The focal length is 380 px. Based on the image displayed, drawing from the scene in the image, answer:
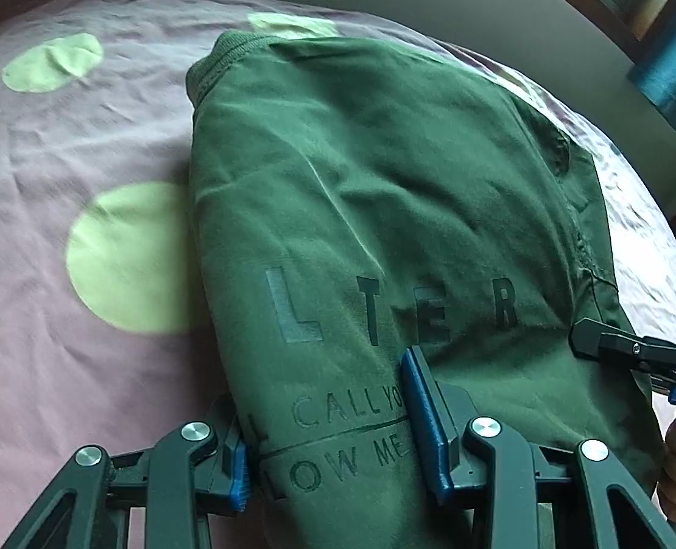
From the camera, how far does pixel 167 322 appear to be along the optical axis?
0.531 ft

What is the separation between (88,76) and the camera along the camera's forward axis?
0.217m

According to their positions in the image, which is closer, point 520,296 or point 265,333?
point 265,333

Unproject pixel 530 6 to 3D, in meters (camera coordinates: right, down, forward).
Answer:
(0.392, -0.539, 0.537)

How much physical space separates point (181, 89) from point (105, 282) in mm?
166

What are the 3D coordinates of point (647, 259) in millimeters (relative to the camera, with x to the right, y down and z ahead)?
(445, -18, 401)

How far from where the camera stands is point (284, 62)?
0.552 ft

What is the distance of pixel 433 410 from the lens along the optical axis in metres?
0.089

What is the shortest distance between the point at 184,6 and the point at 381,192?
36.0 centimetres

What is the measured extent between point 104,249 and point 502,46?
78.4cm

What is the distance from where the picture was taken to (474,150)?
0.167m

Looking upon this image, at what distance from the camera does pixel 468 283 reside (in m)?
0.142

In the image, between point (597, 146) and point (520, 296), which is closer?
point (520, 296)

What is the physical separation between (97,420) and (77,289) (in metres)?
0.064

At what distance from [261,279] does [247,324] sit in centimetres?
1.5

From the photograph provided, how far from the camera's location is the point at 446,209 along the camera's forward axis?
0.493 ft

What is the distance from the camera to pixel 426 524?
3.30 inches

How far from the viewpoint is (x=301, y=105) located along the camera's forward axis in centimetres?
16.1

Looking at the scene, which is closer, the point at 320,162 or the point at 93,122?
the point at 320,162

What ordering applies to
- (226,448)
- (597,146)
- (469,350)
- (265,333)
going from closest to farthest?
(226,448) < (265,333) < (469,350) < (597,146)

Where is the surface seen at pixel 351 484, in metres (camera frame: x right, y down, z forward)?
(0.004, 0.055, 0.087)

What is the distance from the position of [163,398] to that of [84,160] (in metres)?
0.152

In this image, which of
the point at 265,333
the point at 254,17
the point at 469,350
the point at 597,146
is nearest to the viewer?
the point at 265,333
